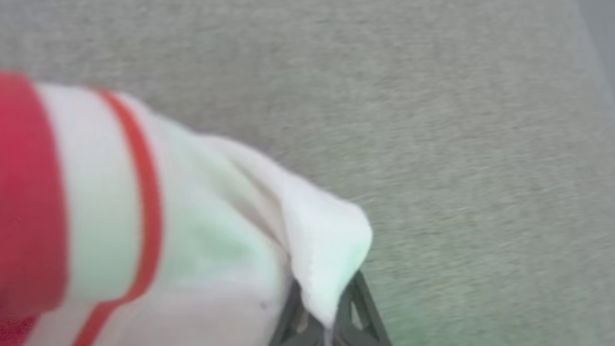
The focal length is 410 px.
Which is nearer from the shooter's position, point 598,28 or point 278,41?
point 278,41

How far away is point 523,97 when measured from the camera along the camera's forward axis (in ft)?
0.527

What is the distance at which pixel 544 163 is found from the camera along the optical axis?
0.154 m

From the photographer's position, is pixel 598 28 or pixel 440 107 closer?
pixel 440 107

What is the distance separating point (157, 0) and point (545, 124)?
14.7cm

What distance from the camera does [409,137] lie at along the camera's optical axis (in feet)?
0.462

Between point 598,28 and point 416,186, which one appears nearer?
point 416,186

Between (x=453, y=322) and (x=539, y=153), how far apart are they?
0.075 metres

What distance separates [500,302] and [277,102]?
0.322 ft

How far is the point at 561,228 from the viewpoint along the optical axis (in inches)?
5.82

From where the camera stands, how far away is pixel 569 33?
179 mm

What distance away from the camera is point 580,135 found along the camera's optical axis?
16.3cm

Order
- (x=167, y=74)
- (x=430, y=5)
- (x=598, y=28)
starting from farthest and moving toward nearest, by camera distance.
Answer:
(x=598, y=28), (x=430, y=5), (x=167, y=74)

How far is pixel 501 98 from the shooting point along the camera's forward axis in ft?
0.516

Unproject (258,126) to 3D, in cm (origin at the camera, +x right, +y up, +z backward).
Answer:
(-1.5, 1.4, -12.9)

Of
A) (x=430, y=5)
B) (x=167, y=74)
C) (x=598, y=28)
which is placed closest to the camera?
(x=167, y=74)

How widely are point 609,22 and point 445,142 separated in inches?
32.56

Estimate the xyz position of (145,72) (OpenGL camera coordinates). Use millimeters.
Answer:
(-49, 30, -128)

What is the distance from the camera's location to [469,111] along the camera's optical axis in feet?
0.495

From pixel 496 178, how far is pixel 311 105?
0.071 meters

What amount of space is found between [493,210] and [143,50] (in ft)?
0.414

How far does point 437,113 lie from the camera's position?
0.147 meters

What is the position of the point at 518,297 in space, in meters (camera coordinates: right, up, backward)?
(0.072, -0.042, -0.134)
